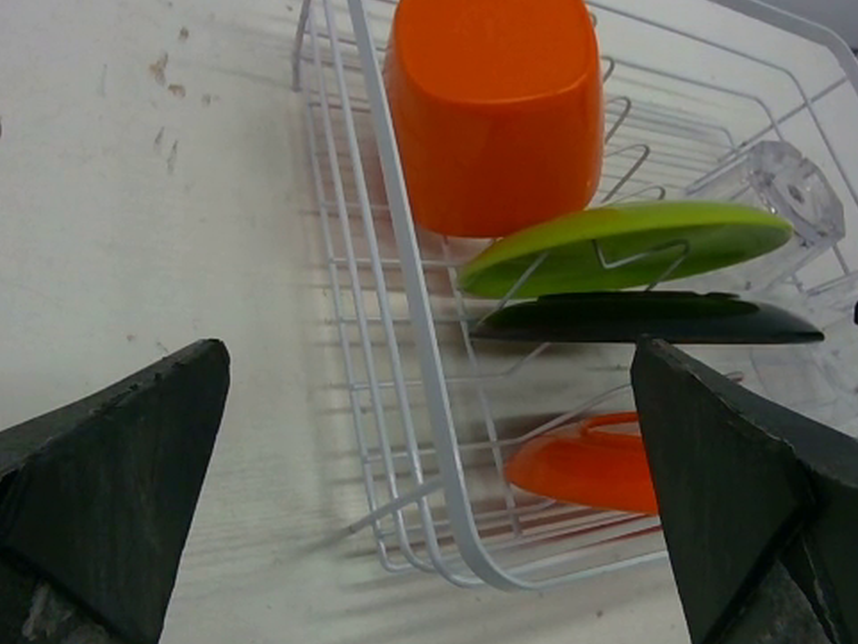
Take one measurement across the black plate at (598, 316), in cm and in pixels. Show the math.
Physical size ≈ 12.8 cm
Edge pixels: (489, 315), (800, 319)
Apparent size = √((800 − 489)² + (319 − 315)²) = 311 px
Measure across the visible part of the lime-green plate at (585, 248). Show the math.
Physical size ≈ 13.2 cm
Edge pixels: (461, 275), (779, 217)
Apparent size = √((779 − 461)² + (275 − 217)²) = 323 px
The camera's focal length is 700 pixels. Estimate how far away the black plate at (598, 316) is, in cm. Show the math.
Distance = focal length × physical size ÷ apparent size = 700 × 12.8 ÷ 311 = 28.8 cm
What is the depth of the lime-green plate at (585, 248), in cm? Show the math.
Distance = focal length × physical size ÷ apparent size = 700 × 13.2 ÷ 323 = 28.6 cm
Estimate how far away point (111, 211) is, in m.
0.297
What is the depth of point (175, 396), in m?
0.128
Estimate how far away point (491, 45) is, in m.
0.291
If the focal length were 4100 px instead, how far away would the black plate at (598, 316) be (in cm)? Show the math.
Distance = focal length × physical size ÷ apparent size = 4100 × 12.8 ÷ 311 = 168.7 cm
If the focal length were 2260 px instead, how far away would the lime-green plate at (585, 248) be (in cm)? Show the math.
Distance = focal length × physical size ÷ apparent size = 2260 × 13.2 ÷ 323 = 92.4 cm
